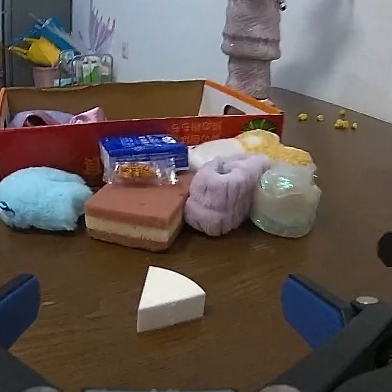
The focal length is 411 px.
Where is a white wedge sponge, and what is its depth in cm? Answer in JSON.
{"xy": [166, 299], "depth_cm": 23.0}
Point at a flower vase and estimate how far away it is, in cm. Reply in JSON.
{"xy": [251, 43], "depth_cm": 82.5}
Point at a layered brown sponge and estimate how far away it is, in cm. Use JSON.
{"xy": [137, 214], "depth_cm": 30.3}
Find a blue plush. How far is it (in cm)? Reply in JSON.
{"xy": [41, 198], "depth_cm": 32.2}
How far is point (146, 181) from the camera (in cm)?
34.5
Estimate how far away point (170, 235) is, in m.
0.308
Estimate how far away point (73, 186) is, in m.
0.346
